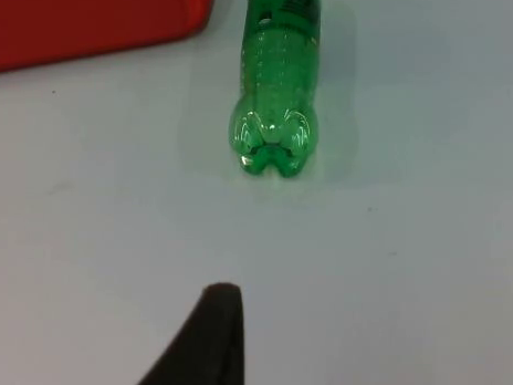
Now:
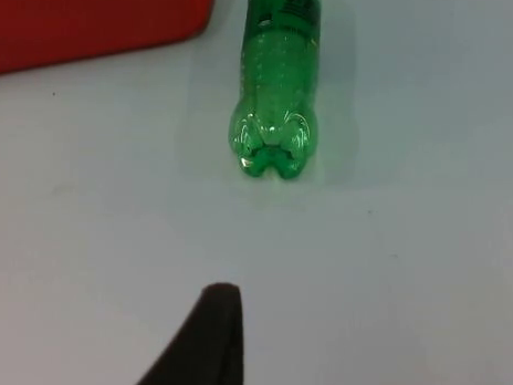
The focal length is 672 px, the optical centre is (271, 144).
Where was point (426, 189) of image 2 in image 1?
[426, 187]
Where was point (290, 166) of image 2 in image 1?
[290, 164]
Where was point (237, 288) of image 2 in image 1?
[238, 288]
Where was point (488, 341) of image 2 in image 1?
[488, 339]
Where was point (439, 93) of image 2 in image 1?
[439, 91]
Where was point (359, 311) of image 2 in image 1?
[360, 309]
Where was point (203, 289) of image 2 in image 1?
[204, 289]
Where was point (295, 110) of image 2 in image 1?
[295, 108]
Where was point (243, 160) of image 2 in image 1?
[243, 159]
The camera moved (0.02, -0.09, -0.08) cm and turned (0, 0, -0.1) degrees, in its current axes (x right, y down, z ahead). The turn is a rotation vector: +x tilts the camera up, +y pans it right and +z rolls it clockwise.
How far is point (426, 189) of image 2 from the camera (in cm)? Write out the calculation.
In image 1: (426, 187)
Lens distortion: small
Without the rotation = (426, 187) rotated by (0, 0, 0.1) degrees = (426, 187)
Disparity in y = 187 - 189 = -2 px, too small to triangulate
Depth ≈ 47.2 cm
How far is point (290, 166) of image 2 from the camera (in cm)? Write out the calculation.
In image 1: (290, 164)
Lens distortion: small
Without the rotation = (290, 164) rotated by (0, 0, 0.1) degrees = (290, 164)
Disparity in y = 164 - 166 = -2 px, too small to triangulate
Depth ≈ 46.7 cm
